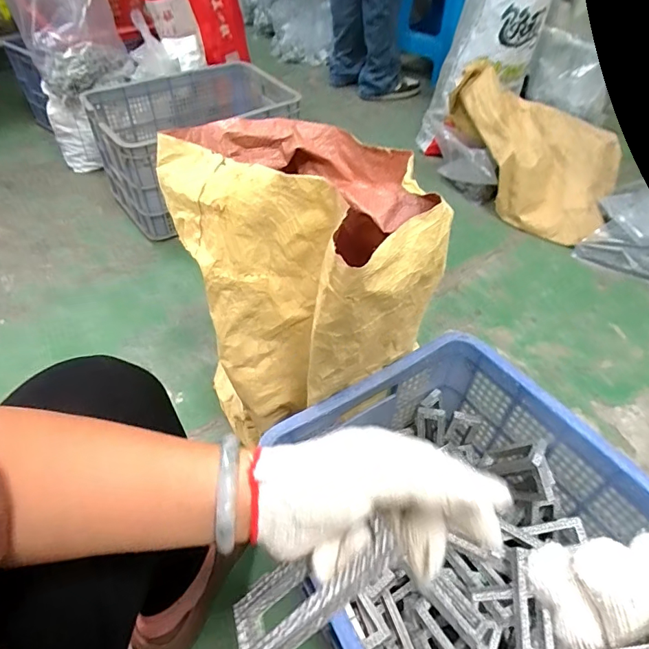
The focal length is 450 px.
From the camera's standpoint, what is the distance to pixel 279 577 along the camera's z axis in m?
0.277

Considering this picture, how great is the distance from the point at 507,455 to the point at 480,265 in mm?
682

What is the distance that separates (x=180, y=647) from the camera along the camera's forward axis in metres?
0.607

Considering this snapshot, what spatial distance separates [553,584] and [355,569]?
0.098 meters

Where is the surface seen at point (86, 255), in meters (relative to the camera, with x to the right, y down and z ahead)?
(-0.653, -0.189, 1.245)

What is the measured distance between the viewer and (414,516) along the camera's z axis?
0.275m

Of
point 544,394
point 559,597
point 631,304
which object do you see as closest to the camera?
point 559,597

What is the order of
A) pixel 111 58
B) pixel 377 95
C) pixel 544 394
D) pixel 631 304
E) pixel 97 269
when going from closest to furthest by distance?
1. pixel 544 394
2. pixel 631 304
3. pixel 97 269
4. pixel 111 58
5. pixel 377 95

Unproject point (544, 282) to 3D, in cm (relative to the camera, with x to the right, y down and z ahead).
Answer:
(55.7, -10.7, 115.3)

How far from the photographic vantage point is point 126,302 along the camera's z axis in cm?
111.3

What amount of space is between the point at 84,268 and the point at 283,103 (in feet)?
2.325

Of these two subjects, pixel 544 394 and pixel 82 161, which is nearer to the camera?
pixel 544 394

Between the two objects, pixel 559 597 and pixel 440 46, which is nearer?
pixel 559 597

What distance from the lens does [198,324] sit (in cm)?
106.5

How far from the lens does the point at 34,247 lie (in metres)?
1.285

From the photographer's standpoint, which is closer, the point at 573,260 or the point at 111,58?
the point at 573,260

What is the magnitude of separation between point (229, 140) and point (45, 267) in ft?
2.894

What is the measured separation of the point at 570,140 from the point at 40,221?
1.568 meters

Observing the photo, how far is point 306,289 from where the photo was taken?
55.9cm

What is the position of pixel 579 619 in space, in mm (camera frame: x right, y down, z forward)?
(117, 135, 208)

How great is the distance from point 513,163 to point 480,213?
7.20 inches

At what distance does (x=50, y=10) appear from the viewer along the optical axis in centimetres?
140.0

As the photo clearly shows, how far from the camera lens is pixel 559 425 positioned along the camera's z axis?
568 mm
